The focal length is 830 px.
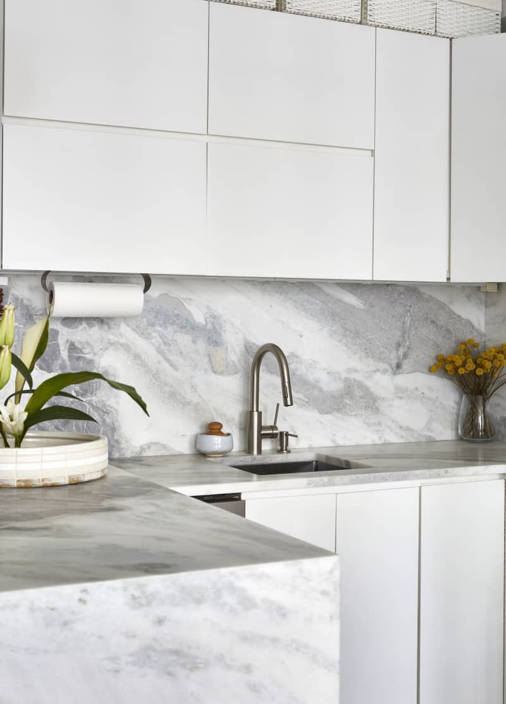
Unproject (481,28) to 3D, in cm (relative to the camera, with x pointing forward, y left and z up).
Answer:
(305, -84, 119)

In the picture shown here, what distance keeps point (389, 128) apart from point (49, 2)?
1175 millimetres

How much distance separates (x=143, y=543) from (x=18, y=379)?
2.22 feet

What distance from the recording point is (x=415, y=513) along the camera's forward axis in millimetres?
2648

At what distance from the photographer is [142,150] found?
2.50 metres

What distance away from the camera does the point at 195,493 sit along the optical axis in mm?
2342

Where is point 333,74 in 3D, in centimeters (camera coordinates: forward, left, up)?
(275, -27, 92)

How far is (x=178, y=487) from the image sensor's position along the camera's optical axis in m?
2.32

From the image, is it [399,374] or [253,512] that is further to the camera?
[399,374]

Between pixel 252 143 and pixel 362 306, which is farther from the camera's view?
pixel 362 306

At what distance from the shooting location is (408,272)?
288cm

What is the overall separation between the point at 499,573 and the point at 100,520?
6.33 ft

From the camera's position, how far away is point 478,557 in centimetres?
275

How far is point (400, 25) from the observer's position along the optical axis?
289 centimetres

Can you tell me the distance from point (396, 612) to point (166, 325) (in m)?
1.22

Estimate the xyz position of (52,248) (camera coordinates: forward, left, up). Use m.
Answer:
(2.39, 0.58, 0.30)

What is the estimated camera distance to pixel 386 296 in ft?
10.8

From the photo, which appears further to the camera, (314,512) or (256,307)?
(256,307)

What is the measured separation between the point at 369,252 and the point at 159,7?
1025 mm

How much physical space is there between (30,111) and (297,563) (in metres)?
1.77

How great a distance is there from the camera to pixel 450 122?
2953 mm
